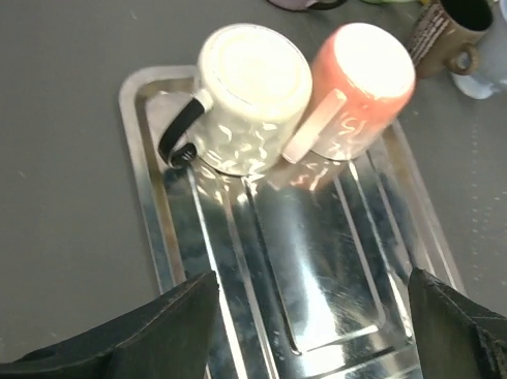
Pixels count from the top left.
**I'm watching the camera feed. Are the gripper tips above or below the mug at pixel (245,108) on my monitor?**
In the image, the gripper tips are below the mug at pixel (245,108).

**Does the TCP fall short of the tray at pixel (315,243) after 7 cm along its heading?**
yes

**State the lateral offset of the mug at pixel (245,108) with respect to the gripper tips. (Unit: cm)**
I'd say 4.5 cm to the left.

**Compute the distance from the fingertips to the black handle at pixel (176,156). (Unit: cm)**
It measures 20.0 cm.

